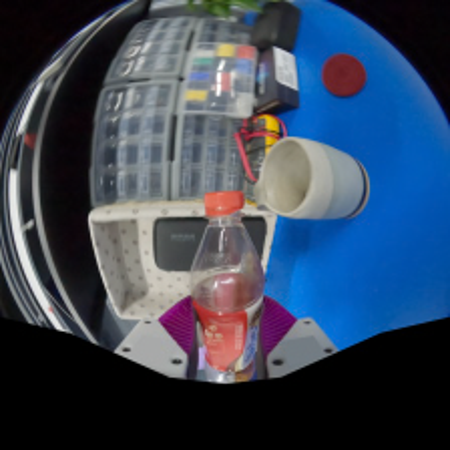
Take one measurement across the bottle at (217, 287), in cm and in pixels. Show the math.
Real size ≈ 4.5 cm
Endpoints: (191, 287), (262, 287)
Apparent size = 262 - 191 = 71 px
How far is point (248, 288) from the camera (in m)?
0.100
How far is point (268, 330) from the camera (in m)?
0.086
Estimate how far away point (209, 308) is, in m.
0.100
